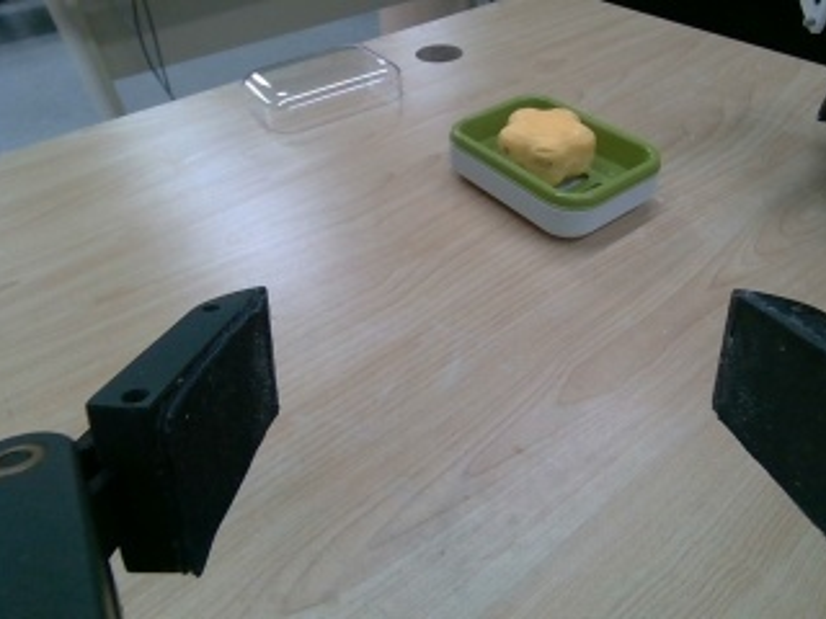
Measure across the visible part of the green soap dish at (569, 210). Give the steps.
True size ≈ 13.9 cm
Edges: (459, 121), (636, 206)
Size in the image = √((636 − 459)² + (206 − 121)²) = 196 px
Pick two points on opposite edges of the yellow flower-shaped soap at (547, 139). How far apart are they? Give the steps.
True size ≈ 6.4 cm
Edges: (510, 116), (589, 165)
Size in the image = √((589 − 510)² + (165 − 116)²) = 93 px
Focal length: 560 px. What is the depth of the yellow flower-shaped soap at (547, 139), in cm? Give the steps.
Distance from the camera = focal length × true size ÷ size in the image = 560 × 6.4 ÷ 93 = 38.5 cm
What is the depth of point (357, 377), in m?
0.29
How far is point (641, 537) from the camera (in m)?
0.22
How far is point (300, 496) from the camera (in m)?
0.24
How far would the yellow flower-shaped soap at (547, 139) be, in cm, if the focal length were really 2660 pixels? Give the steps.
Distance from the camera = focal length × true size ÷ size in the image = 2660 × 6.4 ÷ 93 = 183.1 cm
